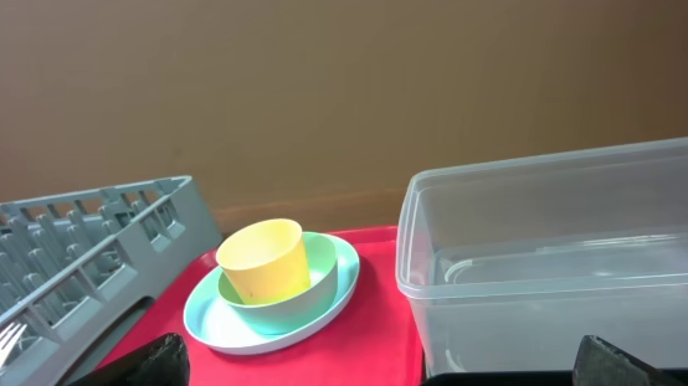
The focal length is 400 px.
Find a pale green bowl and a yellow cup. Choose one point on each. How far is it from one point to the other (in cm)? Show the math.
Pale green bowl: pixel (276, 318), depth ≈ 34.6 cm
Yellow cup: pixel (262, 257), depth ≈ 35.2 cm
Gap across the image ≈ 5.3 cm
Depth gap = 35.2 − 34.6 = 0.6 cm
Total distance = √(gap across the image² + depth gap²) = √(5.3² + 0.6²) = 5.3 cm
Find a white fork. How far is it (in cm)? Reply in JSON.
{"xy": [10, 336], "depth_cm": 31.5}
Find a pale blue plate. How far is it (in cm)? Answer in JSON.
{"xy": [215, 324], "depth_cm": 40.0}
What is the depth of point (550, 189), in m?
0.383
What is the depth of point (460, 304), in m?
0.234
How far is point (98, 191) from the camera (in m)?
0.587
